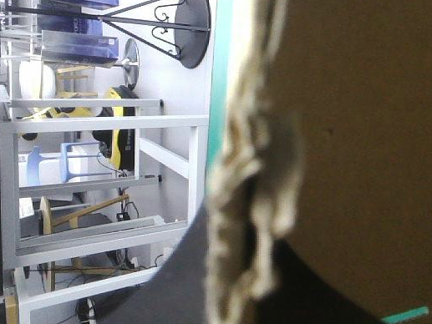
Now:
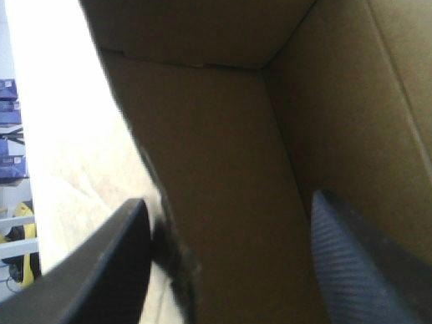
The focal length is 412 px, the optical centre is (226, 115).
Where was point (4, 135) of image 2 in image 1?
[99, 16]
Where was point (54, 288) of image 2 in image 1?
on the gripper
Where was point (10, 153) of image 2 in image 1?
[104, 34]
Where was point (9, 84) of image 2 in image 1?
out of view
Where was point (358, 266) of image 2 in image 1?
on the gripper
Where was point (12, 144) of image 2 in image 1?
[106, 25]
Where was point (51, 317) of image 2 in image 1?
on the gripper
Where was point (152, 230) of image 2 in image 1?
on the gripper
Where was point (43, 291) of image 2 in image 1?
on the gripper
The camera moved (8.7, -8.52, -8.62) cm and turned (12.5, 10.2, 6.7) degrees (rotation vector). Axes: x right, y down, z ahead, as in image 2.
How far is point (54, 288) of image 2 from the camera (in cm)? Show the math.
Match in image 1: it moves with the camera, so can't triangulate
Depth ~ 7.4 cm
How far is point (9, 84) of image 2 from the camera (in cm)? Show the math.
Match in image 1: out of view, so can't triangulate
Depth ~ 351.5 cm
